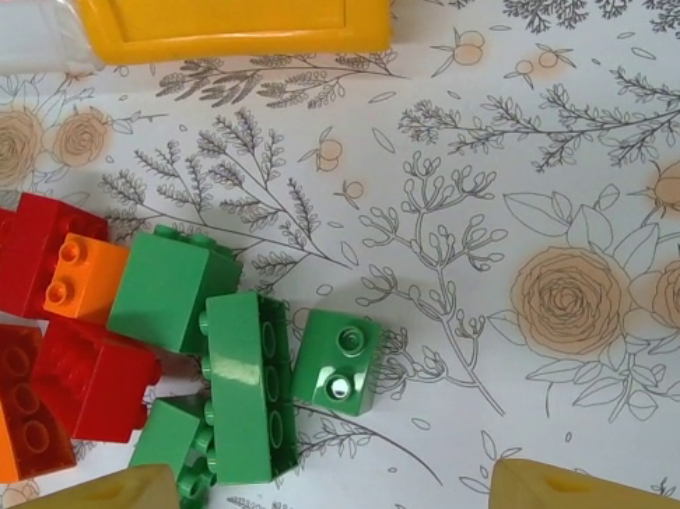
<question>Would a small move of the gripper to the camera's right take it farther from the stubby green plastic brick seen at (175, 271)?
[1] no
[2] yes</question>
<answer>2</answer>
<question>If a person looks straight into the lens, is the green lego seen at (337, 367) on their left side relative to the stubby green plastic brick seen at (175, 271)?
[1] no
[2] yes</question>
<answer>2</answer>
